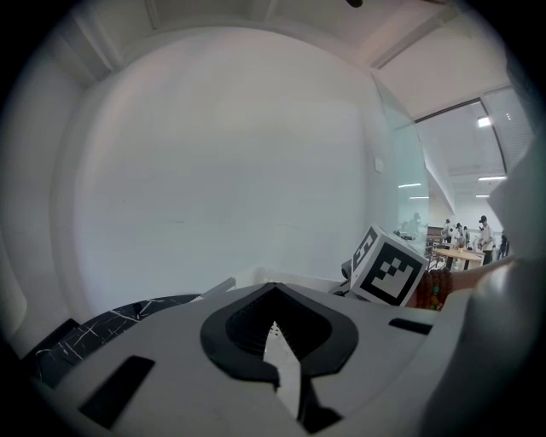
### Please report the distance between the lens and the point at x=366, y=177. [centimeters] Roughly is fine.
Approximately 63 centimeters.

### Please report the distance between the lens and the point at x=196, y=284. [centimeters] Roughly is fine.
Approximately 45 centimeters.

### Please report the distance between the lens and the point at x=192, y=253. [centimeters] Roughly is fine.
Approximately 44 centimeters.

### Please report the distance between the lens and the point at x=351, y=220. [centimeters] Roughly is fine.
Approximately 61 centimeters.

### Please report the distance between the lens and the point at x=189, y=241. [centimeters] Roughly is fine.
Approximately 44 centimeters.

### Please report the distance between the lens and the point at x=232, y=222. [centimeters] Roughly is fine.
Approximately 48 centimeters.

